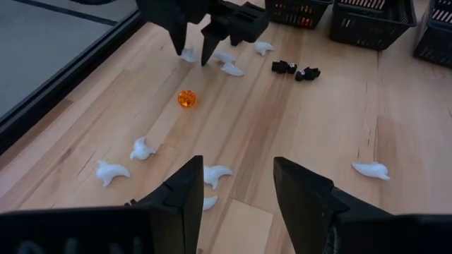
The left/right gap between the gripper fingers and the white ghost at pixel 374,169 measures 143 mm right.
In the gripper frame, the vertical correction needed to align with the white ghost at pixel 374,169 is 65 mm down.
To reach the orange ball, the hand has to go left.
